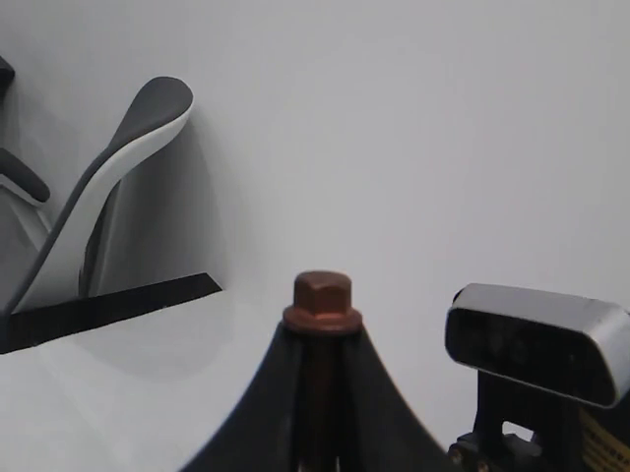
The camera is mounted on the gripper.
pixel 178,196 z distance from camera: 780 millimetres
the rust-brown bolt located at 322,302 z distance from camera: 95 millimetres
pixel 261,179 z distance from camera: 685 millimetres
